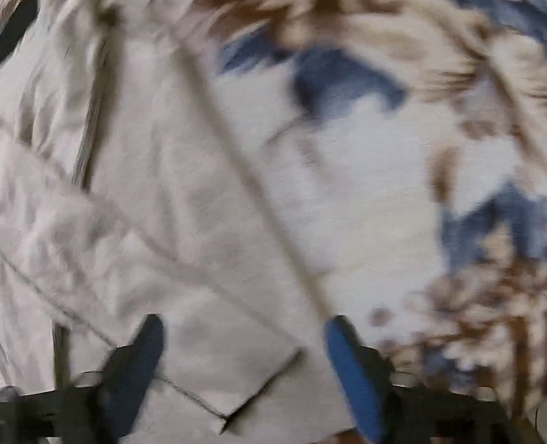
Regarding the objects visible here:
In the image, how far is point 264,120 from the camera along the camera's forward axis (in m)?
0.136

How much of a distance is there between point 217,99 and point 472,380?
0.212 meters

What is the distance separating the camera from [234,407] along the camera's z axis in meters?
0.151

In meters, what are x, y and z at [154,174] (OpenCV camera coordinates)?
(-0.061, -0.025, 0.146)

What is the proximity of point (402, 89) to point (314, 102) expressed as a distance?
4.4 cm

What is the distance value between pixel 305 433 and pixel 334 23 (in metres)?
0.226

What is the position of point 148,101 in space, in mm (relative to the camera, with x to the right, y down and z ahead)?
(-67, -68, 147)

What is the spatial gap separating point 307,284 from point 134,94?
0.140m

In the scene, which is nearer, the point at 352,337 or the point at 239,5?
the point at 352,337

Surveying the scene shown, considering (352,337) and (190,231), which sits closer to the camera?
(352,337)

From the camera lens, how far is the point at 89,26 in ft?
0.470

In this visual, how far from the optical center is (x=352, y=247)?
5.35 inches

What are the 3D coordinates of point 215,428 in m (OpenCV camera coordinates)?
(-0.034, 0.130, 0.155)

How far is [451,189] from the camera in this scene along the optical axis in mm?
124

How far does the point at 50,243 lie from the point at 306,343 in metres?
0.172

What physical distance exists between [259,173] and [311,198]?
1.05 inches

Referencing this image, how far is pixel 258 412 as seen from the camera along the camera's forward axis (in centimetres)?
14.9

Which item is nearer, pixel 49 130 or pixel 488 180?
pixel 488 180

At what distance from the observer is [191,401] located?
0.155m

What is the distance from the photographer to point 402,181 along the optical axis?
0.130 m

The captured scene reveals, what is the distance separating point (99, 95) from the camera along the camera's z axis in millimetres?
150
